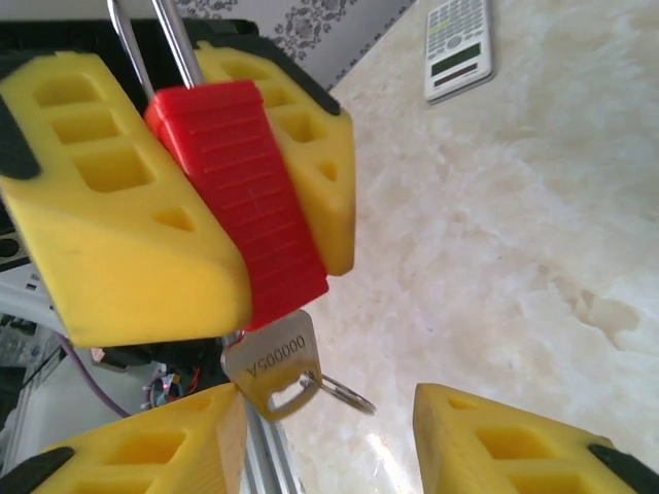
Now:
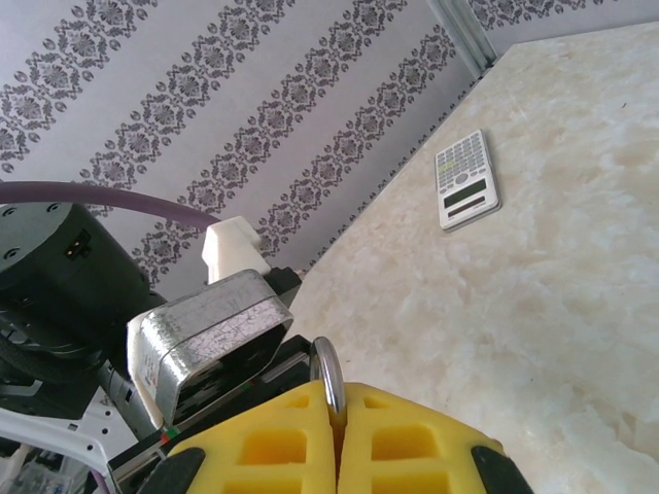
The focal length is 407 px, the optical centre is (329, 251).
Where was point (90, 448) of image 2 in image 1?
[51, 308]
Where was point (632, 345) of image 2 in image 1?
[606, 226]
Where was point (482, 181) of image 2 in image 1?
[477, 46]
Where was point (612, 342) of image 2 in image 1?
[586, 223]
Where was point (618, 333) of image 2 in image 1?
[594, 215]
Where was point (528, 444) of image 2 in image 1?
[487, 317]
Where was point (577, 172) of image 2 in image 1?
[585, 37]
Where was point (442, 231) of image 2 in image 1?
[426, 102]
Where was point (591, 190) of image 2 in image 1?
[596, 60]
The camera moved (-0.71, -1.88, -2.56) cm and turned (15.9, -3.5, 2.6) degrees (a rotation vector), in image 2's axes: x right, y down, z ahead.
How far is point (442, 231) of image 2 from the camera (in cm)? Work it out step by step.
Match in image 1: (426, 102)
Lens distortion: small
Corrected for the turn = (426, 102) rotated by (-15.9, 3.5, -2.6) degrees = (442, 215)
Shift in y = 215 - 231 = -16 px
Pixels from centre = 215 - 251 = -36 px
Depth = (focal length · move down - pixels from centre · move ahead) / shift = (407 · (-1.88) - (-36) · (-2.56)) / (-16) = (-765.16 - 92.16) / (-16) = -857.32 / (-16) = 53.6 cm
